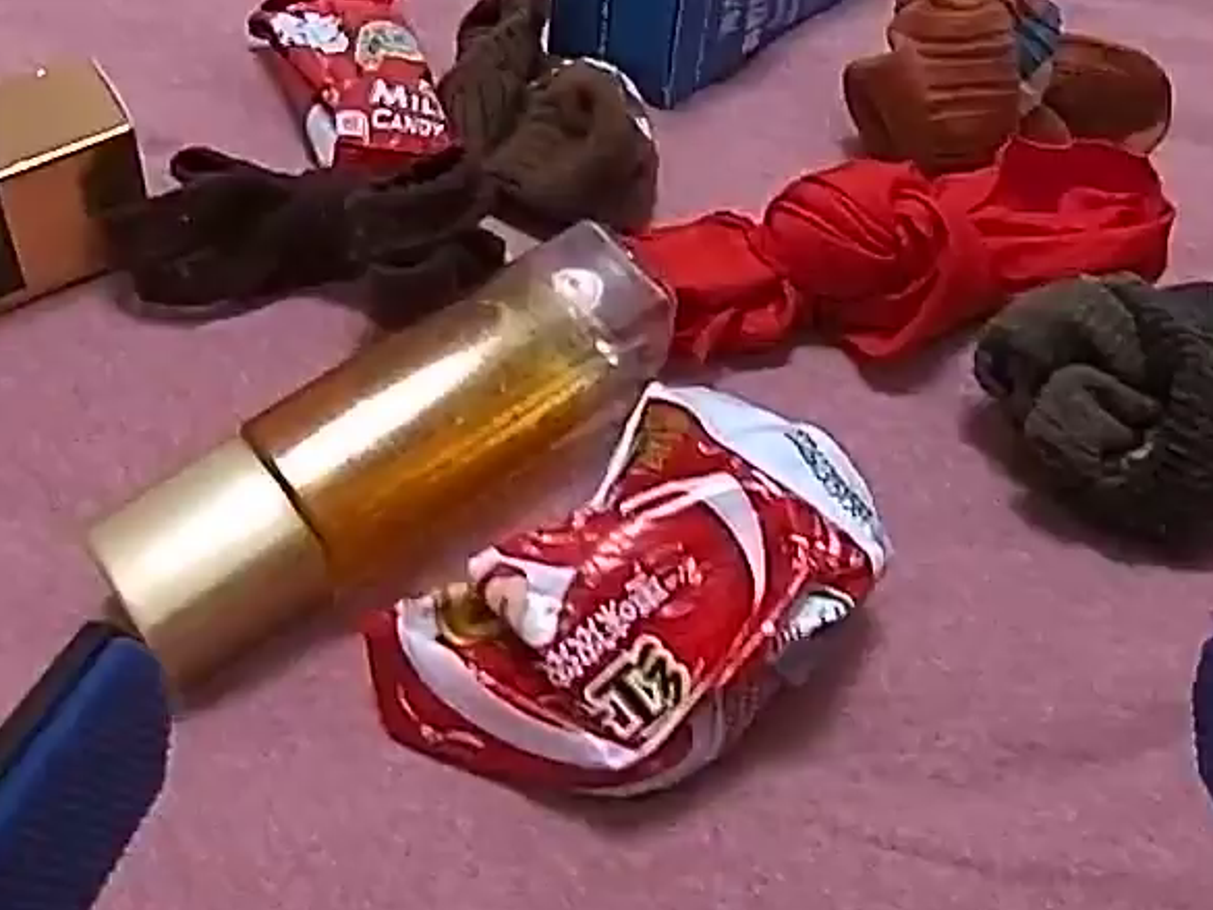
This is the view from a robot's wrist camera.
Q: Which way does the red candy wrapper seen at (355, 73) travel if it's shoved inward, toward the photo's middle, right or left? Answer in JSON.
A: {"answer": "right"}
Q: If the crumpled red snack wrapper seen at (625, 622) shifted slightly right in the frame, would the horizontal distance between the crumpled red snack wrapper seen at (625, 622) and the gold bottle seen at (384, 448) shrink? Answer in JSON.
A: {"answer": "no"}
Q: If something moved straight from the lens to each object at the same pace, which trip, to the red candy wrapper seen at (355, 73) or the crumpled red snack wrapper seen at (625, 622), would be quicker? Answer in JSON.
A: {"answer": "the crumpled red snack wrapper"}
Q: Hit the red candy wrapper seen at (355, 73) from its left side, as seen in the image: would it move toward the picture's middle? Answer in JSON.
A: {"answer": "yes"}
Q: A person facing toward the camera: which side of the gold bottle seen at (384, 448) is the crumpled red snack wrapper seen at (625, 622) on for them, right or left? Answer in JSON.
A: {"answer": "left"}
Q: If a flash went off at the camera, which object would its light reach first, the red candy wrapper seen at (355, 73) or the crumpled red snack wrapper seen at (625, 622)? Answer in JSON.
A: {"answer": "the crumpled red snack wrapper"}
